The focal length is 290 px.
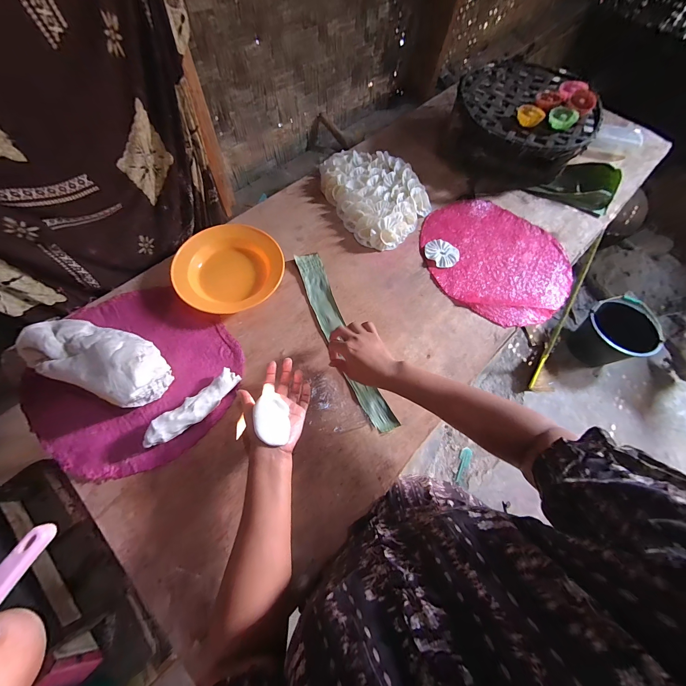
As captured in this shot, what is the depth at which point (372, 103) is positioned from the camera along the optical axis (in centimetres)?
101.9

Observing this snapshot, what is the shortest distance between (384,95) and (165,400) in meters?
1.20

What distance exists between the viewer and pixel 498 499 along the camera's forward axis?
1325 millimetres

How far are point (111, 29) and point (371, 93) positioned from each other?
84.4cm

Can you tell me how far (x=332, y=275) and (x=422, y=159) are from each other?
475 mm

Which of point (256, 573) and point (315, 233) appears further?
point (315, 233)

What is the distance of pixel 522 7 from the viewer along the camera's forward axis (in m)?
1.22

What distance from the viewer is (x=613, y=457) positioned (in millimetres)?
272

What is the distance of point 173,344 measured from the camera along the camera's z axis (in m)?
0.56

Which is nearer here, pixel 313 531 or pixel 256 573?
pixel 256 573

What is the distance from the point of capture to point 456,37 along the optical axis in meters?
1.08

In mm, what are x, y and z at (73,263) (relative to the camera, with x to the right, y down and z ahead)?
(-487, -143, 527)

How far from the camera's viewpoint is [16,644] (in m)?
0.38

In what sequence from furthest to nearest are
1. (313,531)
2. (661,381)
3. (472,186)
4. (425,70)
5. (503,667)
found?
(661,381), (425,70), (472,186), (313,531), (503,667)

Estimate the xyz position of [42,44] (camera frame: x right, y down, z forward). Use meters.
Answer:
(-0.364, -0.362, 0.353)

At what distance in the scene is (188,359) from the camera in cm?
54.7

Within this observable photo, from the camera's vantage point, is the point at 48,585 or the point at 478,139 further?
the point at 478,139

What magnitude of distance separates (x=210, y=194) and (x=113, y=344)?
0.37 metres

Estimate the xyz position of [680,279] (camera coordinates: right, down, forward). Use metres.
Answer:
(1.910, -0.361, 1.650)

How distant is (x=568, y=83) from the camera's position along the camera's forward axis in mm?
756

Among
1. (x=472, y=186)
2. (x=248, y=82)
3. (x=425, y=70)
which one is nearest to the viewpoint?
(x=248, y=82)

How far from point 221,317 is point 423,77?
3.602ft

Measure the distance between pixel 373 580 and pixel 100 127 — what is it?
0.69 m
